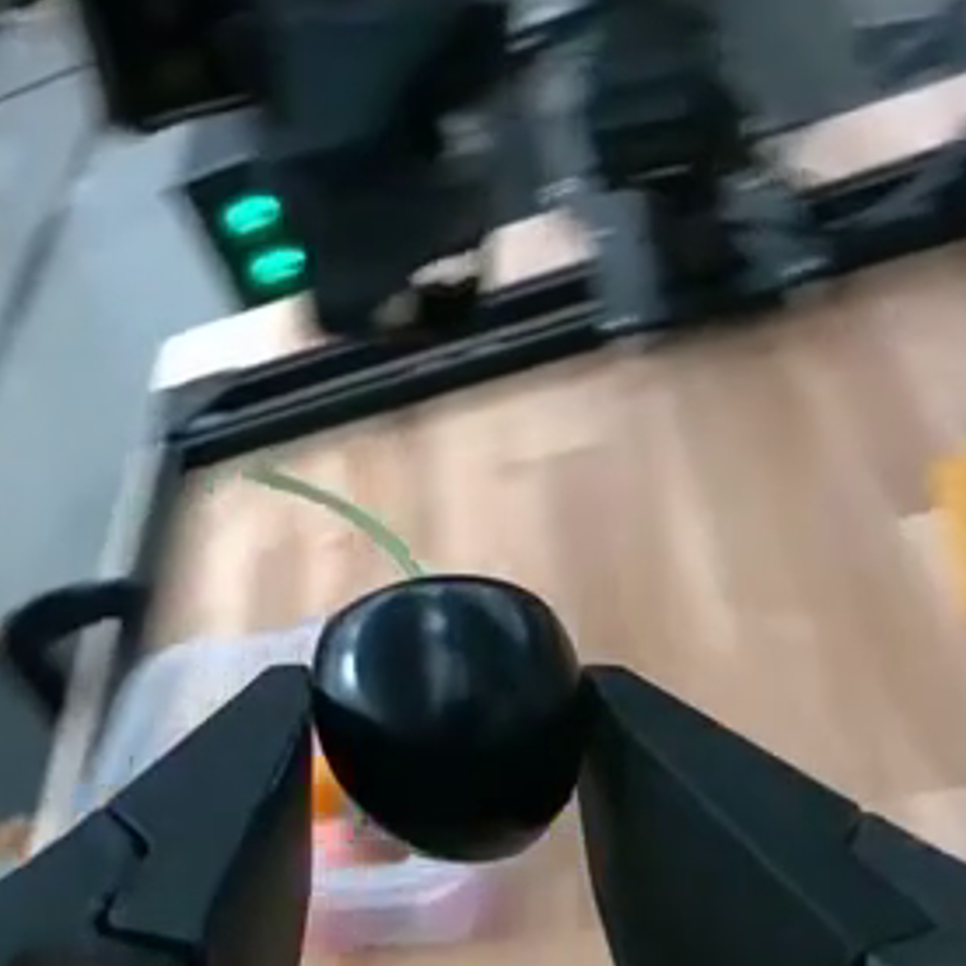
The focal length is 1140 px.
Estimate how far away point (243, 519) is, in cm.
72.6
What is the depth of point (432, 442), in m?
0.711
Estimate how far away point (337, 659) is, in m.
0.100
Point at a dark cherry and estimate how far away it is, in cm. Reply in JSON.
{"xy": [449, 708], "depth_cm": 9.4}
